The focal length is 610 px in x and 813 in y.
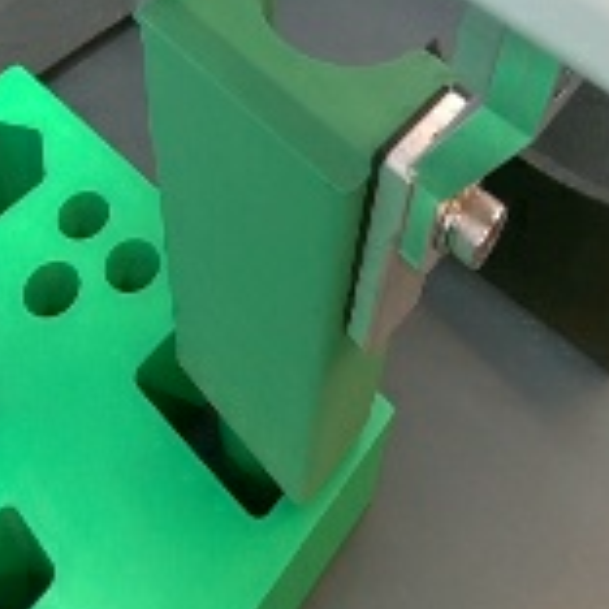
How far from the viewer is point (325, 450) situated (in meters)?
0.172

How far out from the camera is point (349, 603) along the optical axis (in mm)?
229

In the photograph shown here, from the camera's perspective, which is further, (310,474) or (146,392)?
(146,392)

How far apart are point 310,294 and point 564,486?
0.179 metres

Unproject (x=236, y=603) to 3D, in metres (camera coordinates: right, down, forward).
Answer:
(-0.020, 0.066, 0.176)

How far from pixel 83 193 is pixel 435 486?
175mm

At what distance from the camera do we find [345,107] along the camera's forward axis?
11.9 cm

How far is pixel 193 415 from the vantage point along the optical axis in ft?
0.840

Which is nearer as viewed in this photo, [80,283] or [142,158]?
[80,283]

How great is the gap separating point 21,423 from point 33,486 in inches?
0.77

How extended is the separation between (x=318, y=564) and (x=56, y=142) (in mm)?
180

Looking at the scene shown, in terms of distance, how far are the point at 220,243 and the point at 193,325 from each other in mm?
38

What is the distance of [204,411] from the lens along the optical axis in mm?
261

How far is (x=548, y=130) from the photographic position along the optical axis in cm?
35.5

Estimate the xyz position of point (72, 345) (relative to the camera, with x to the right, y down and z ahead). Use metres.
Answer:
(-0.085, 0.011, 0.216)

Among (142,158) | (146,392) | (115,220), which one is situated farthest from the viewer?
(142,158)

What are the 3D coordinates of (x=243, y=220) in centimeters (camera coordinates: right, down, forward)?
(-1.3, -1.4, 13.5)

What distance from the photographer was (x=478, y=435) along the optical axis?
271mm

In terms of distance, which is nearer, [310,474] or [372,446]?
[310,474]

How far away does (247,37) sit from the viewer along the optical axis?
12.7 centimetres

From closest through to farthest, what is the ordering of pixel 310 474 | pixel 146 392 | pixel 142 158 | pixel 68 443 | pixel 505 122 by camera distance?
pixel 505 122, pixel 310 474, pixel 68 443, pixel 146 392, pixel 142 158

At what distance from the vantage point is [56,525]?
0.597 feet

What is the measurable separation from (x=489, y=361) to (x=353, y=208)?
196 mm
